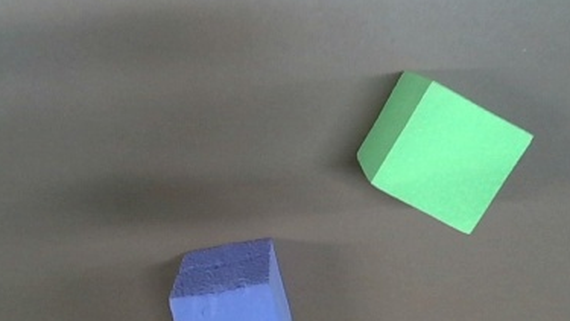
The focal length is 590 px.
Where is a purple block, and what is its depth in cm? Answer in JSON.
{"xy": [230, 306], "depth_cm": 32.3}
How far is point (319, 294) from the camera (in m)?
0.39
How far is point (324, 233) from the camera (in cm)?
37.4
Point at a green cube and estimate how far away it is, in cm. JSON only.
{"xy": [443, 154], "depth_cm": 29.6}
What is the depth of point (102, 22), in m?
0.34
